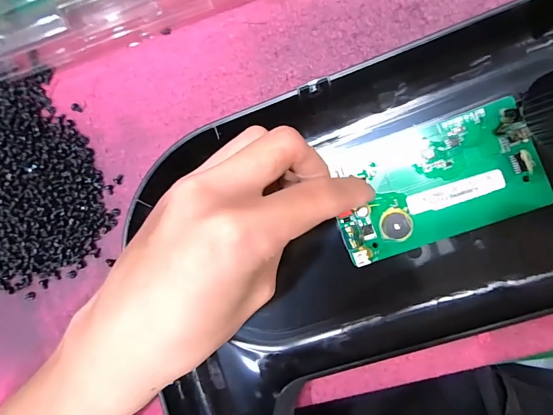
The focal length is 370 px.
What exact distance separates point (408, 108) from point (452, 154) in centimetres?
3.5

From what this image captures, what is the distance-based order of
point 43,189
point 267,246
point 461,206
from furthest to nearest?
1. point 43,189
2. point 461,206
3. point 267,246

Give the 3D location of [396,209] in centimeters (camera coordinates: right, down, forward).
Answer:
(6.6, 0.1, 20.7)

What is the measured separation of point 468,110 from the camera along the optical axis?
0.204 meters

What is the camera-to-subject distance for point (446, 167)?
8.04 inches

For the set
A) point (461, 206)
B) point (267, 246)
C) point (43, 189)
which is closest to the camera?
point (267, 246)

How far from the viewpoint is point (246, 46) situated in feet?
0.741

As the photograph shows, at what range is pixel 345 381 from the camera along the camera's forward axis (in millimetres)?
216

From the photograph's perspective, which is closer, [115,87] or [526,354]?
[526,354]

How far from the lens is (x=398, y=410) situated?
361 mm

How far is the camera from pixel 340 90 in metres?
0.210

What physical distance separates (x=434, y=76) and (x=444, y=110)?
2.0 cm

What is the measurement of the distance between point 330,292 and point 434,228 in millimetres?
76

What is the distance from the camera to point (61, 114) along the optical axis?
0.782 ft

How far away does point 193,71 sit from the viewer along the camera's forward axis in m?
0.229

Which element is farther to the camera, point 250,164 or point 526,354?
point 526,354

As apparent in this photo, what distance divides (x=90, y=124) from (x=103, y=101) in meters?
0.017

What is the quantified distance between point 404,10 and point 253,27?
8.9 centimetres

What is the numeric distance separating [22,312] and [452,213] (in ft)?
0.905

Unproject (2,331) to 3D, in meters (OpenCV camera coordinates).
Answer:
(-0.187, 0.084, 0.243)

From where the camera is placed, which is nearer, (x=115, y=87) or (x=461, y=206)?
(x=461, y=206)

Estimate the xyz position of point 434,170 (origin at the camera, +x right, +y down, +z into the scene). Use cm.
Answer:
(8.5, -2.0, 20.5)

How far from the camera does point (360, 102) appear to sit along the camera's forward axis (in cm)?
21.3
